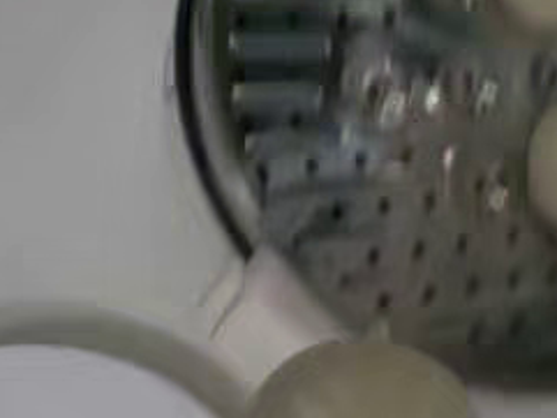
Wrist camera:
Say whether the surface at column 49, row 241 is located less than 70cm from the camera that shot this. Yes.
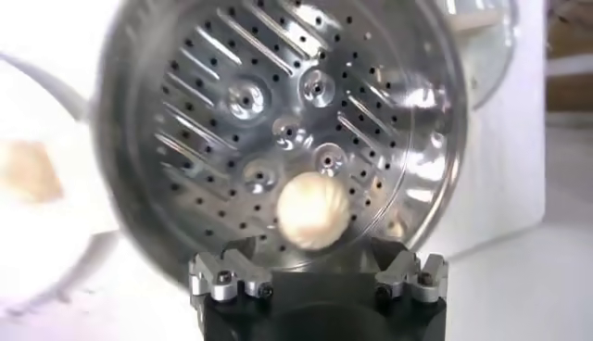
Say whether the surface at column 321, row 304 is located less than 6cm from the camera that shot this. No.
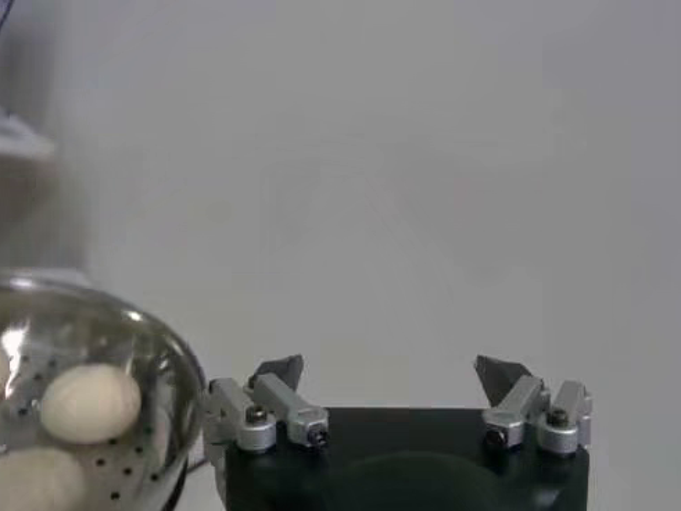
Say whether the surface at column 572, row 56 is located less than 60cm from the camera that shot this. Yes.
